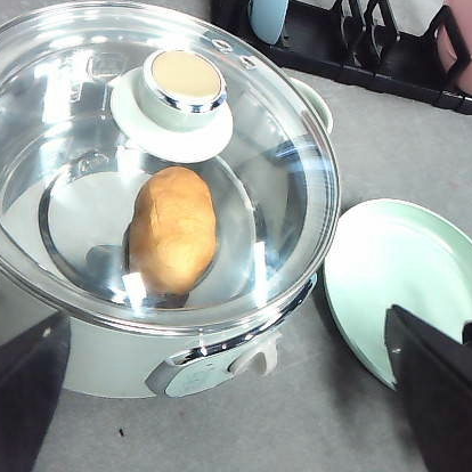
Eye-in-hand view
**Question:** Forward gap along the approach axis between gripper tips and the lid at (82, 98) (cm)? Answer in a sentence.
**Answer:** Along the gripper's pointing direction, the lid at (82, 98) lies ahead of the fingertips by 28.4 cm.

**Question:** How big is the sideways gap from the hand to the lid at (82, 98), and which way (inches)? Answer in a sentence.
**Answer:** The side offset from the fingertips to the lid at (82, 98) works out to 4.4 in to the left.

